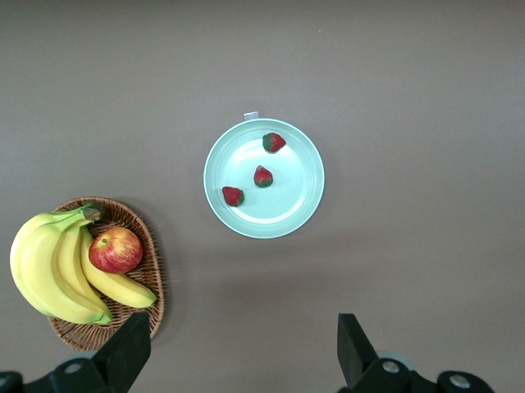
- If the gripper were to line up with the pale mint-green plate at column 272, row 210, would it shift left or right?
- Right
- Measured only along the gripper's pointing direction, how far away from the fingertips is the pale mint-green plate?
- 38.0 centimetres
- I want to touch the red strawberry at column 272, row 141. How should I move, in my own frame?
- Right 2.2 centimetres, up 12.7 centimetres and forward 37.2 centimetres
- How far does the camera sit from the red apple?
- 48.8 centimetres
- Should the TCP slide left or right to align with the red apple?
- Left
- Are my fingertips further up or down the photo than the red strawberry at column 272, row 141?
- Down
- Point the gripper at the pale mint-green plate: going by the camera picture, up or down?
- Up
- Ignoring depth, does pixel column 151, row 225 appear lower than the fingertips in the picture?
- No
